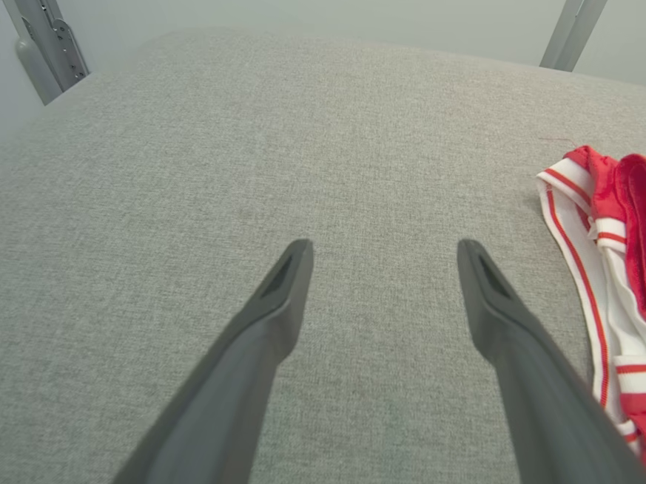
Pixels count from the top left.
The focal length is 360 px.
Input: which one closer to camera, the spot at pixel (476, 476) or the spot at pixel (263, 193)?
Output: spot at pixel (476, 476)
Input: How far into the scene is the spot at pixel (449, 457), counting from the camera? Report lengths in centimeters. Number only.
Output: 14.6
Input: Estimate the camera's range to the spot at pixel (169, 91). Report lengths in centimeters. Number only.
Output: 31.2
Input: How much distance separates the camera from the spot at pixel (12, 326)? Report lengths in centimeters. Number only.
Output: 17.9
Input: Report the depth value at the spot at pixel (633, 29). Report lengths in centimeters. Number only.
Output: 58.2
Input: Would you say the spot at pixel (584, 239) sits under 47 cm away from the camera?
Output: yep
